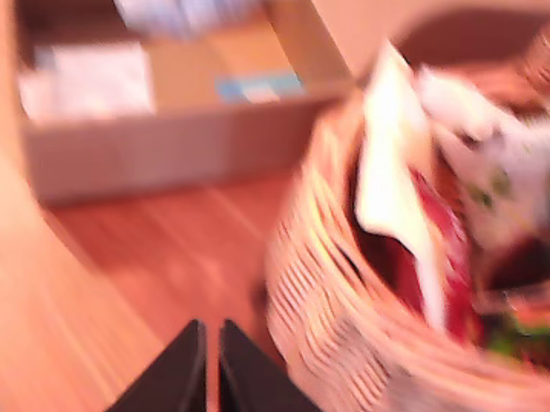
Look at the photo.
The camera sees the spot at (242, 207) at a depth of 433 mm.
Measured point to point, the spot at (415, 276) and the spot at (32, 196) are 265 mm apart.
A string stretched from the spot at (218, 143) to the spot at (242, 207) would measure 48 mm.
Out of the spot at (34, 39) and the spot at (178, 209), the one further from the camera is the spot at (34, 39).
